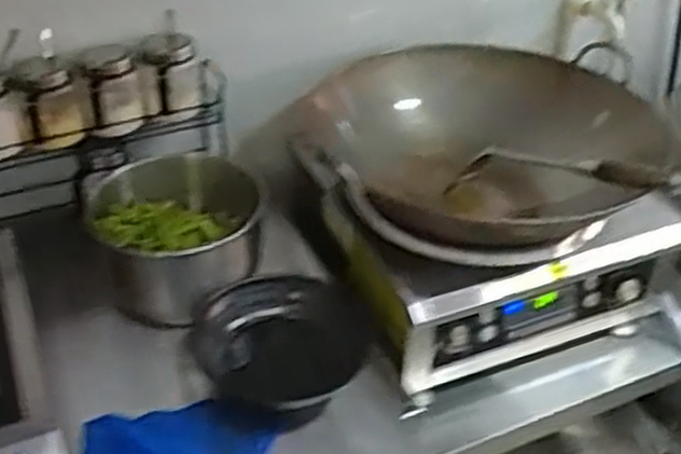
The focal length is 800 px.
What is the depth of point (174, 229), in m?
0.907
